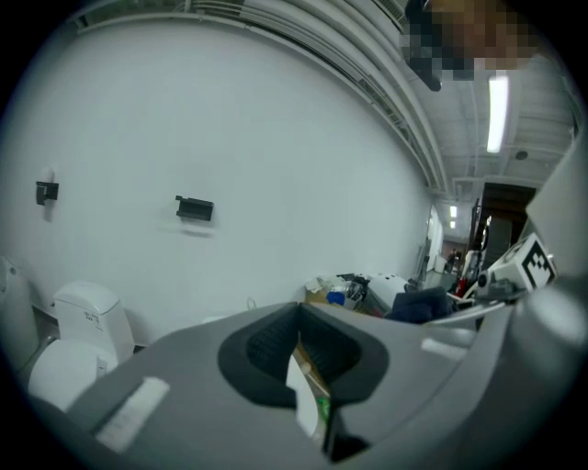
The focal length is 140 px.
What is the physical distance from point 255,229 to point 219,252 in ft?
0.83

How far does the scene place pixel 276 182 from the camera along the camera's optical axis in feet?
2.67

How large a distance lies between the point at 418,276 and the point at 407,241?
1.48 m

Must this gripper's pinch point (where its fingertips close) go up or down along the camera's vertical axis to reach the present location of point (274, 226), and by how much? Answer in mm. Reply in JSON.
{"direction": "up", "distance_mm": 111}

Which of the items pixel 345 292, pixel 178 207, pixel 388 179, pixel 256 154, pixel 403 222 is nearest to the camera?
pixel 178 207

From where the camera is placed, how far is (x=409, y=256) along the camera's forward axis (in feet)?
7.55

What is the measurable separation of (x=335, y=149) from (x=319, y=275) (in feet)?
3.46

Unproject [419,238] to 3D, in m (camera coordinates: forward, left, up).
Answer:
(2.542, -2.796, -0.064)

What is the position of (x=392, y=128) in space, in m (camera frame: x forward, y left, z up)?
(1.375, -1.309, 1.455)

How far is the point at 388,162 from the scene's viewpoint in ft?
4.74

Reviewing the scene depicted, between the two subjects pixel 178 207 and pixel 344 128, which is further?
pixel 344 128

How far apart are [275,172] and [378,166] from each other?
1.24 m

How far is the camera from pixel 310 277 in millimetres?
1070

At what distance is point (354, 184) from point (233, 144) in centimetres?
100.6

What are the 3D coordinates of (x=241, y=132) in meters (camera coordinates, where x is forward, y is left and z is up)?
(0.658, 0.319, 0.595)

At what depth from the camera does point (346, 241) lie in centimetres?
120.9

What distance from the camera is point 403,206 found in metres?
1.80

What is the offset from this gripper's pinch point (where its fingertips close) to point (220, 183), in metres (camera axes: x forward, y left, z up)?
(0.556, 0.416, 0.337)

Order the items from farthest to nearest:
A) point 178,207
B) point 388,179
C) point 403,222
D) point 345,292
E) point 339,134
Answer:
point 403,222, point 388,179, point 339,134, point 345,292, point 178,207

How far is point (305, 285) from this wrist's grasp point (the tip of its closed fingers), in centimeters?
97.7

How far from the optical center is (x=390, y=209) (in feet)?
5.13

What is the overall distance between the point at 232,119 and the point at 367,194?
4.256 ft

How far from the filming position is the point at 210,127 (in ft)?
1.88

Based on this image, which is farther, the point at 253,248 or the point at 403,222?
the point at 403,222

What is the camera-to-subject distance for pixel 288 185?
85.9cm

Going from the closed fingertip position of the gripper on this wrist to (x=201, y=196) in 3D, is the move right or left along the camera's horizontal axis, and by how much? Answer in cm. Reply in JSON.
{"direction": "left", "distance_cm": 50.6}
